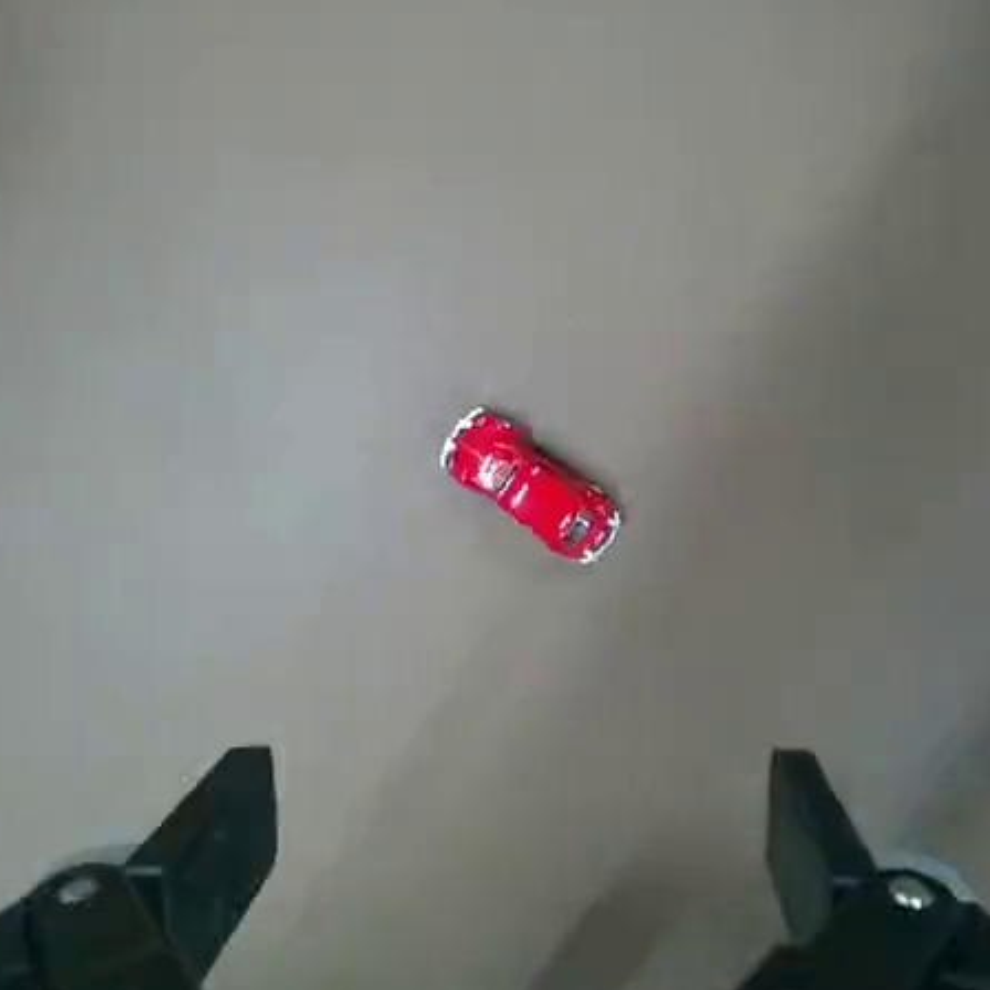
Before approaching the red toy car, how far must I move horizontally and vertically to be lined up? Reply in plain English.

Roughly 0.046m to the left and 0.022m up.

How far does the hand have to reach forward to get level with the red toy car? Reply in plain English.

It's 0.361m.

